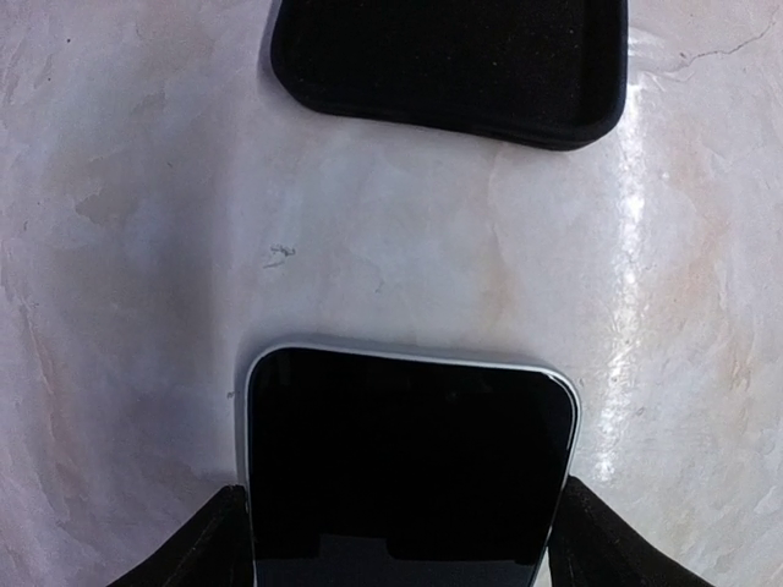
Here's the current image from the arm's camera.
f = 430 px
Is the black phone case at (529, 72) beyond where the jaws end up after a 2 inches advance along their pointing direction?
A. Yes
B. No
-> B.
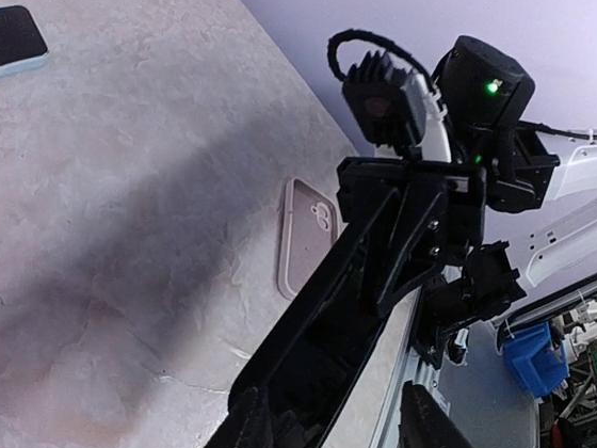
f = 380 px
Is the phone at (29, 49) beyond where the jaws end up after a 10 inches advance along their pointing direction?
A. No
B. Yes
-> A.
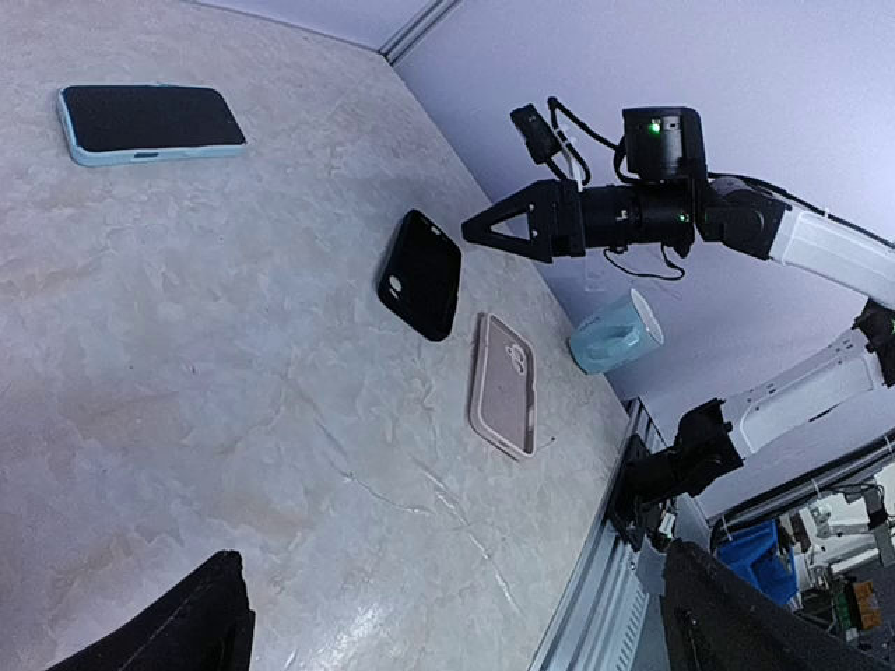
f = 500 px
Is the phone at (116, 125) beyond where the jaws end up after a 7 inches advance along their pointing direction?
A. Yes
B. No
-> A.
